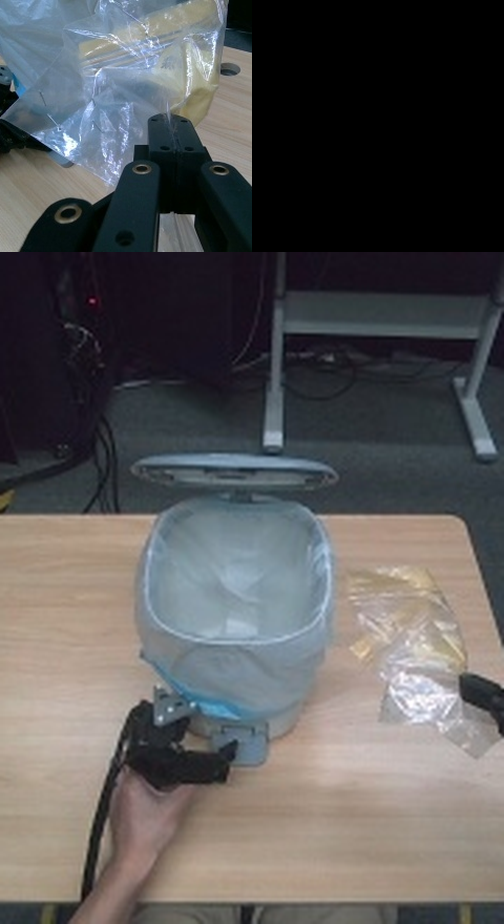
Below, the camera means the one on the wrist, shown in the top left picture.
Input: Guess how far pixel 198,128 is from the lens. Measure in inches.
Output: 14.2 inches
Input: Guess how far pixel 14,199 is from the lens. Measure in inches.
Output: 13.0 inches
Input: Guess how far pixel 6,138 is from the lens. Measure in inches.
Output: 12.4 inches
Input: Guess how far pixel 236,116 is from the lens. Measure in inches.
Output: 14.4 inches
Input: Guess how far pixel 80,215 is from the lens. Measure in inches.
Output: 2.3 inches
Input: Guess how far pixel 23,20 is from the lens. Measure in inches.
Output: 7.5 inches
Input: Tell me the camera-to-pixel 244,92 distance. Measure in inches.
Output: 15.8 inches
